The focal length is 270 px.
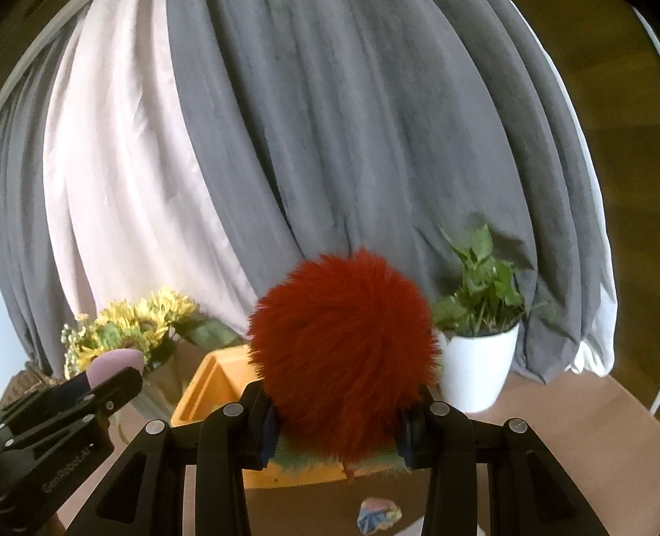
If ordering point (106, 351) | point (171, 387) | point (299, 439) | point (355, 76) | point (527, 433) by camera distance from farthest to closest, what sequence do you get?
point (171, 387) > point (355, 76) > point (106, 351) > point (299, 439) > point (527, 433)

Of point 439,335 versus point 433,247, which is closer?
point 439,335

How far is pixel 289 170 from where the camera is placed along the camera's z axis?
1.316 ft

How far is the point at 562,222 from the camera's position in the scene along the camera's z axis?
27.5 centimetres

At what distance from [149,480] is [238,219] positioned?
429mm

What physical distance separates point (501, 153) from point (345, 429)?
415mm

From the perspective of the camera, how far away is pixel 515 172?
0.32 m

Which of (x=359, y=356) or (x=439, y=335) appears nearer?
(x=359, y=356)

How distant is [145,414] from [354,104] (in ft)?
1.95

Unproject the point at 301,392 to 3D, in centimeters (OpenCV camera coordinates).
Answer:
(-0.9, 3.9, 7.9)

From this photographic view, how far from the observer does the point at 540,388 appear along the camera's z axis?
13.16 inches

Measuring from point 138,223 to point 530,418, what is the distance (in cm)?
77.2

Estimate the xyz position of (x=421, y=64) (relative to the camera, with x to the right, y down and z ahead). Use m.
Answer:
(0.143, -0.328, 0.327)

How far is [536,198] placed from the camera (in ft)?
1.03

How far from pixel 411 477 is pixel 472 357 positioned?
0.18 metres

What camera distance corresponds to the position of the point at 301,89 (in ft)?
1.27

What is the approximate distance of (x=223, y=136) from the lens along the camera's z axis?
1.247ft

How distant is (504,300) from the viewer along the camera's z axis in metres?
0.29

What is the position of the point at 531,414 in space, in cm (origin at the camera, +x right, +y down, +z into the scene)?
(31.6, 22.3, 29.0)

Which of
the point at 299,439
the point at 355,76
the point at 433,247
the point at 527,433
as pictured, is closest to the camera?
the point at 527,433

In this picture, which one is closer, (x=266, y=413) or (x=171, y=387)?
(x=266, y=413)

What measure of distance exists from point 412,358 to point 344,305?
0.03 meters

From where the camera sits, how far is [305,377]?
0.08m
